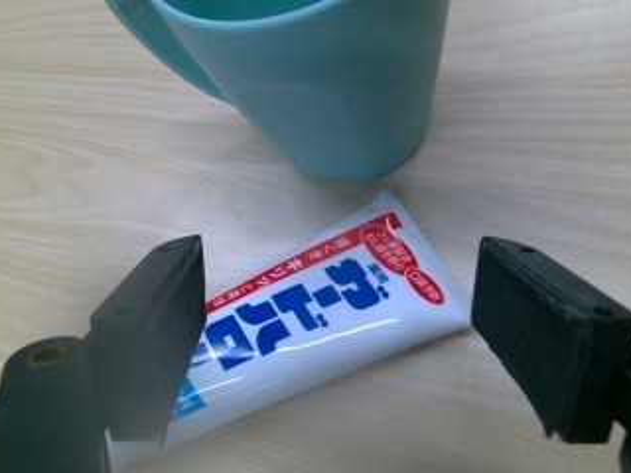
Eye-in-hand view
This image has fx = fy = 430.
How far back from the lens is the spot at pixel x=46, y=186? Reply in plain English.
From where the picture was taken, the spot at pixel x=46, y=186 is about 23.8cm away.
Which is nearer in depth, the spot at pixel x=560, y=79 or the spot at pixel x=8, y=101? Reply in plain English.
Of the two, the spot at pixel x=560, y=79 and the spot at pixel x=8, y=101, the one nearest the camera is the spot at pixel x=560, y=79.
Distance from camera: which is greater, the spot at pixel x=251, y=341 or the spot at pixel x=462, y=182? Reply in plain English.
Between the spot at pixel x=251, y=341 and the spot at pixel x=462, y=182, the object deeper in the scene is the spot at pixel x=462, y=182.
